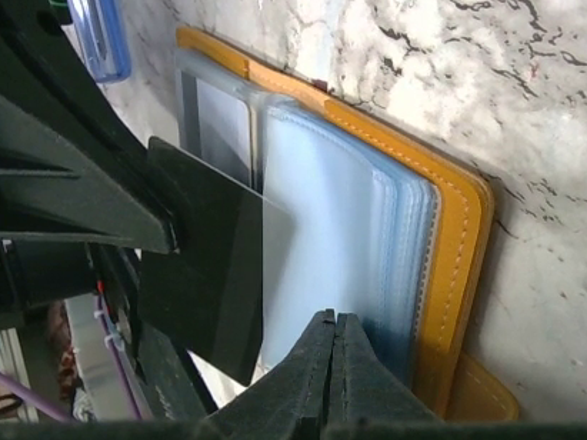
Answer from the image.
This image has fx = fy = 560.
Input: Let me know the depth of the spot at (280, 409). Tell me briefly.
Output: Maybe 8.4 cm.
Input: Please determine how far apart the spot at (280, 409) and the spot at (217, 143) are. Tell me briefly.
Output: 12.4 cm
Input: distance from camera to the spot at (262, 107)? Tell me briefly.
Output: About 16.2 cm.
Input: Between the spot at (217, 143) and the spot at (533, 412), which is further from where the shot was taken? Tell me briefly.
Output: The spot at (217, 143), it's more distant.
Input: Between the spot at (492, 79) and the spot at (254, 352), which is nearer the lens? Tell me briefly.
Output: The spot at (492, 79), I think.
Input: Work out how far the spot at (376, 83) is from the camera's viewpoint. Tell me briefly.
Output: Approximately 13.0 cm.
